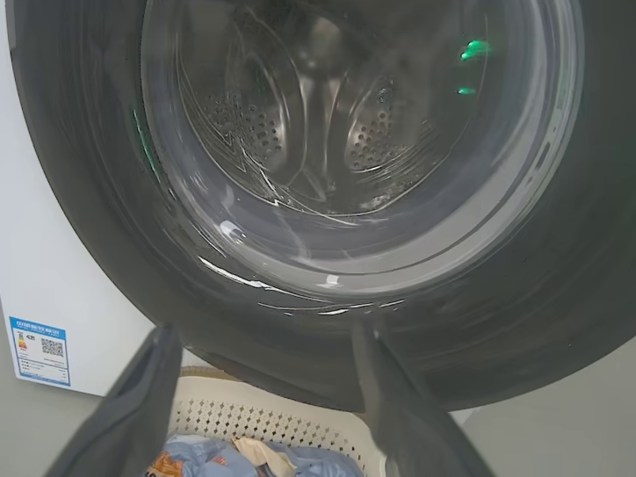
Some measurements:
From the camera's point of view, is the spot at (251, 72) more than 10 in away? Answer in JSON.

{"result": true}

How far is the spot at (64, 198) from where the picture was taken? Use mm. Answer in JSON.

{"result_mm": 363}

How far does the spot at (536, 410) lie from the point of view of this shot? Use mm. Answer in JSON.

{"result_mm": 803}

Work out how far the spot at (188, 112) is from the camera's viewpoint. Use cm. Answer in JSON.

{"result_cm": 37.8}

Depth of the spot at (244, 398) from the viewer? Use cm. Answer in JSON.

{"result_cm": 52.0}

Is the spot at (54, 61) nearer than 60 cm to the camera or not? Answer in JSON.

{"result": true}

